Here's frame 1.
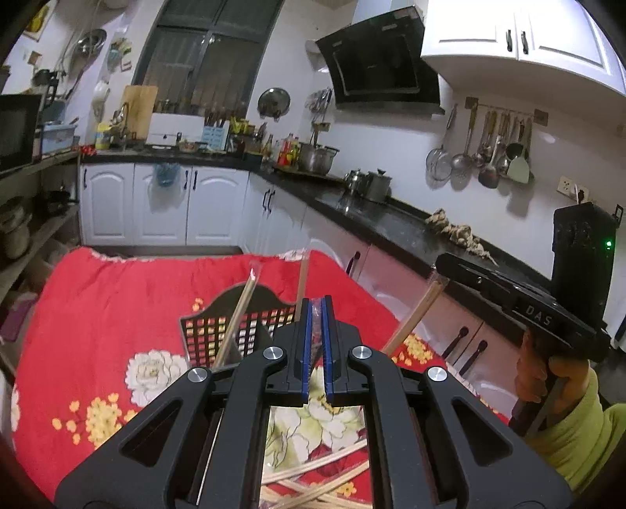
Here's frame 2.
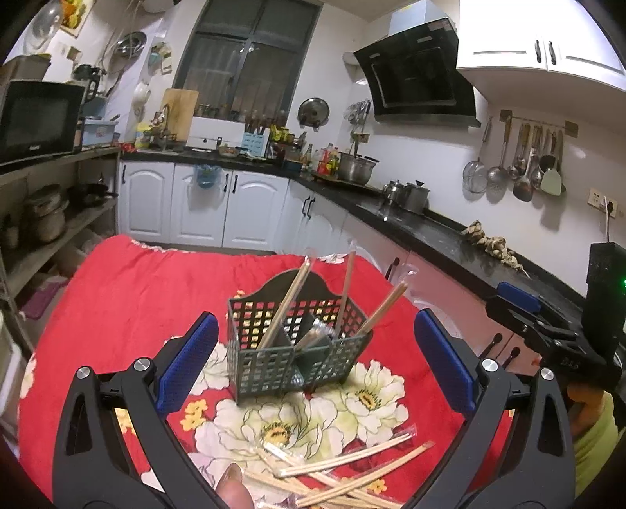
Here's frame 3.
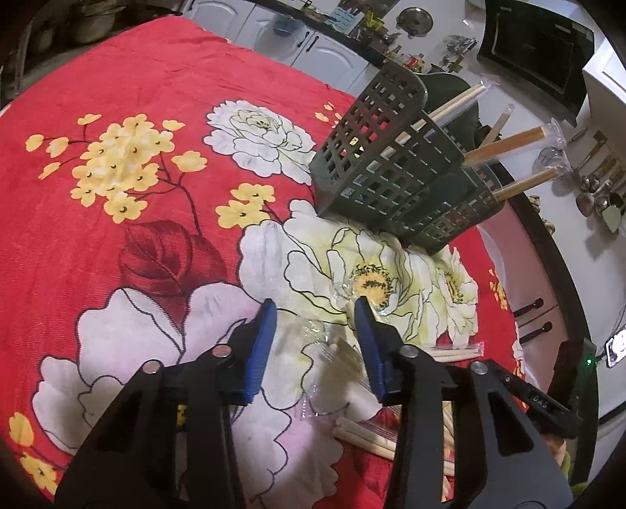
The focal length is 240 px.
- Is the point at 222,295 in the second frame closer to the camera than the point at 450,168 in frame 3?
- no
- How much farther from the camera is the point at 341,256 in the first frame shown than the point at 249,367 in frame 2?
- 57.1 centimetres
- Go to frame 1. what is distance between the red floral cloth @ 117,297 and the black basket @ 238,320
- ~31.7 centimetres
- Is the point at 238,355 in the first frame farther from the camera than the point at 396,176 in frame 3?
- yes
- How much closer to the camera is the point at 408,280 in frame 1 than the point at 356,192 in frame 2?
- 76.0 centimetres
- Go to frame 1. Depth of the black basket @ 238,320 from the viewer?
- ~27.2 centimetres
